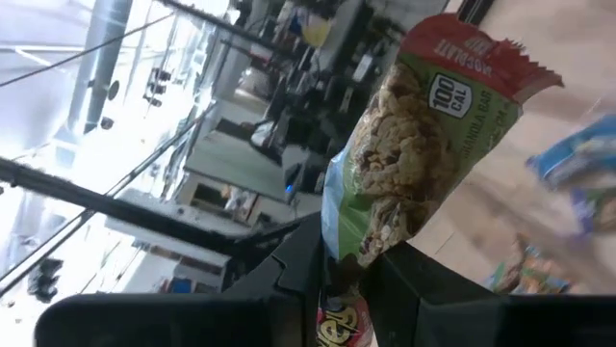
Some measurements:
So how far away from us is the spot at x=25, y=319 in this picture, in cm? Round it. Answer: Roughly 311 centimetres.
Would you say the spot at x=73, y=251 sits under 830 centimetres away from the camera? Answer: yep
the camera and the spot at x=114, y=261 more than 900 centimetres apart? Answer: nope
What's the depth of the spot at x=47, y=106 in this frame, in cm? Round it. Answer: Close to 295 centimetres.
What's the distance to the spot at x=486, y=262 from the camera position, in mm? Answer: The spot at x=486, y=262 sits about 365 millimetres away.
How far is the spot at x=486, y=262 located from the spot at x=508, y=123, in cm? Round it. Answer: Approximately 34 centimetres.
